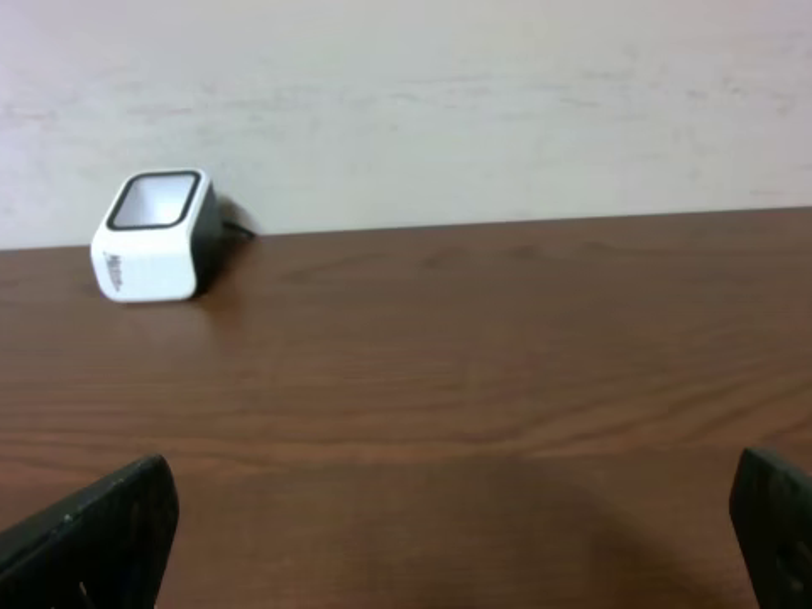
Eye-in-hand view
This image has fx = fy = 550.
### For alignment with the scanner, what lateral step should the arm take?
Looks like 24.3 cm left.

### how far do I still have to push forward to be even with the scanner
About 36.1 cm along the axis.

